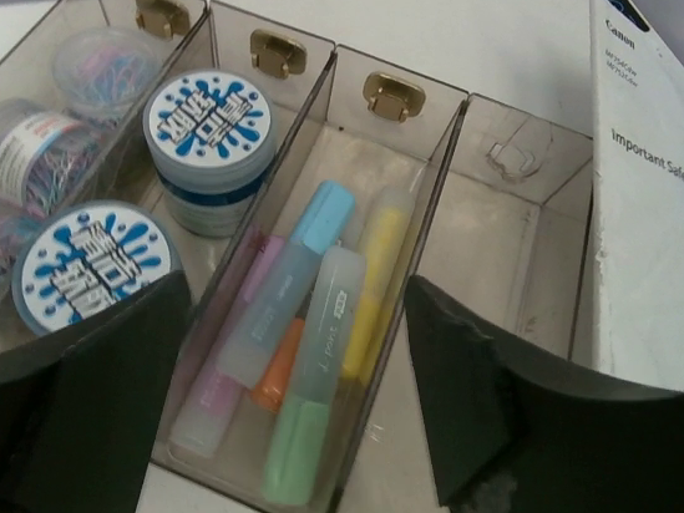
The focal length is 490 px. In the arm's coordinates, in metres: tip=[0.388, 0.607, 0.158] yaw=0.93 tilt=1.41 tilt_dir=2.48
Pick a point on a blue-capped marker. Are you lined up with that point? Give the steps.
Blue-capped marker: pixel (247, 352)
Where the gripper would land if lowered straight down: (276, 369)
Offset right in the picture ≈ -0.015 m
Offset up in the picture ≈ 0.005 m
Picture right, in the arm's axes = (cos(yaw), sin(yaw)) = (cos(0.93), sin(0.93)) = (0.598, 0.802)
Picture up, in the arm's axes = (-sin(yaw), cos(yaw)) = (-0.802, 0.598)
Move = offset right × picture right + offset up × picture up = -0.015 × (0.598, 0.802) + 0.005 × (-0.802, 0.598) = (-0.013, -0.009) m
New position = tip + move = (0.388, 0.607) + (-0.013, -0.009) = (0.375, 0.598) m
Distance to move = √((-0.013)² + (-0.009)²) = 0.016 m
Lined up (within 0.02 m)? 0.016 < 0.02, so yes
